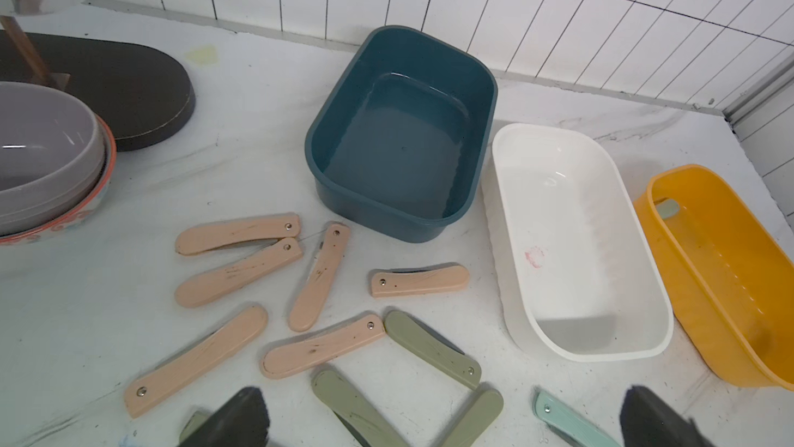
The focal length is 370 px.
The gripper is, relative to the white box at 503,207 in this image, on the left.
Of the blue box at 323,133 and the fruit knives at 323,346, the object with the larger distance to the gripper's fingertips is the blue box.
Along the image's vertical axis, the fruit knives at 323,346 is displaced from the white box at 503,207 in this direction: down.
